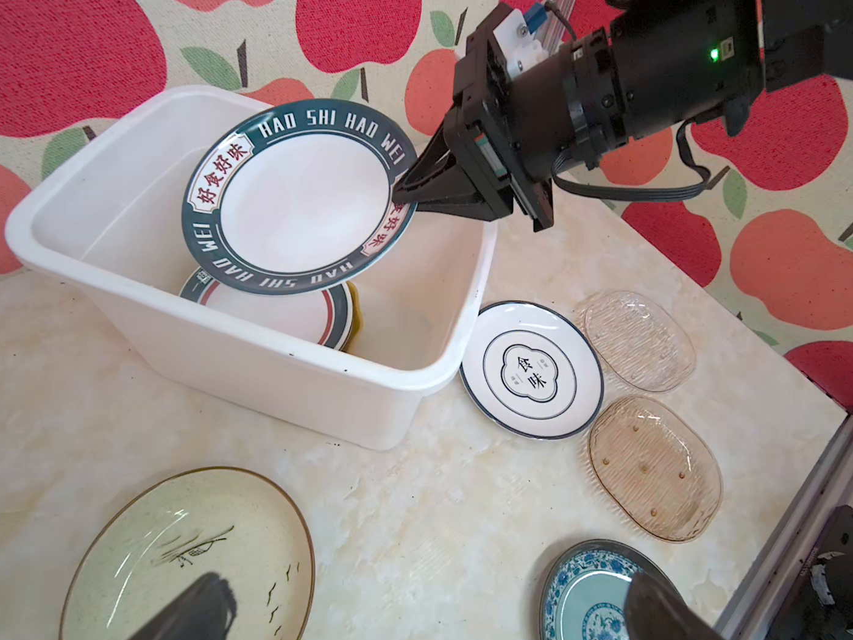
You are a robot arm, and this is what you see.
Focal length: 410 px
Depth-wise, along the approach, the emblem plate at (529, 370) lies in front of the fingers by 37.9 cm.
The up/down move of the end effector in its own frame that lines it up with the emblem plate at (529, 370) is 15.1 cm down.
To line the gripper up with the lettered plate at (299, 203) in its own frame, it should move 9.4 cm left and 4.5 cm up.
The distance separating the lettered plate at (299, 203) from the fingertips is 29.6 cm.
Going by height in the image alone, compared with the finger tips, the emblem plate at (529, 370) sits higher.
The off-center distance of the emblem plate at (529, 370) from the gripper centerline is 13.4 cm right.
